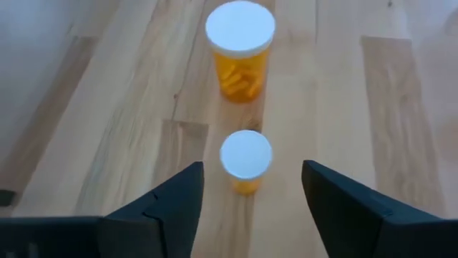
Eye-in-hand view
How far is the pale cap displaced sideways from the gripper fingers?
0.3 centimetres left
Give me the range from the camera to the pale cap.
Options: 12.0 centimetres | 5.6 centimetres
12.0 centimetres
